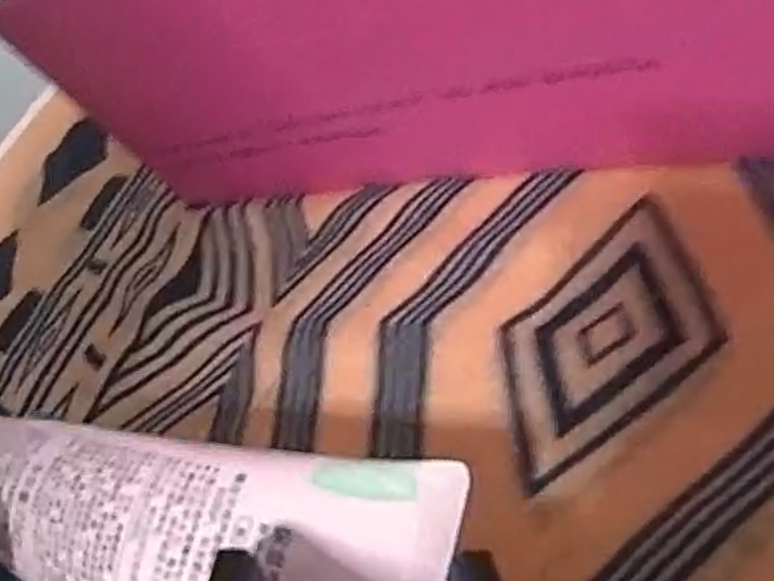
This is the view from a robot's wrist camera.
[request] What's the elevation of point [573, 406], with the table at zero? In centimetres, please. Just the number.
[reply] 0.0
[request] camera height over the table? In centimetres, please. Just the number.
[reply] 12.8
